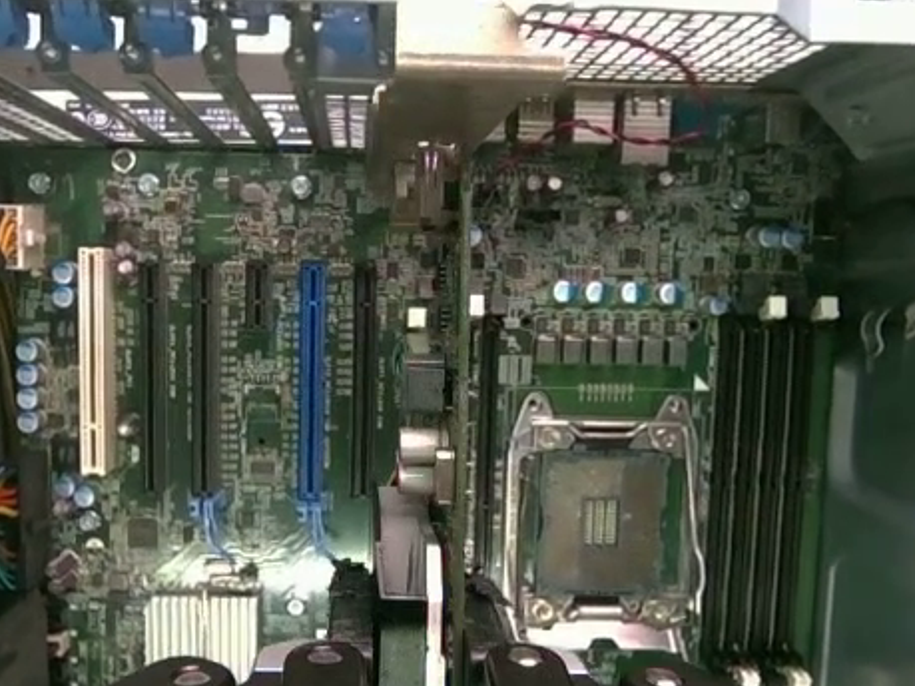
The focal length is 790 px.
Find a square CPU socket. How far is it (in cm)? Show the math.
Pixel: (599, 501)
Endpoints: (598, 453), (598, 595)
Apparent size = 595 − 453 = 142 px
True size ≈ 5.7 cm
Distance = focal length × true size ÷ apparent size = 790 × 5.7 ÷ 142 = 31.7 cm
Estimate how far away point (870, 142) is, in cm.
24.4
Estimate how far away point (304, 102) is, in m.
0.22
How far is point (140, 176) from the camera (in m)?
0.30
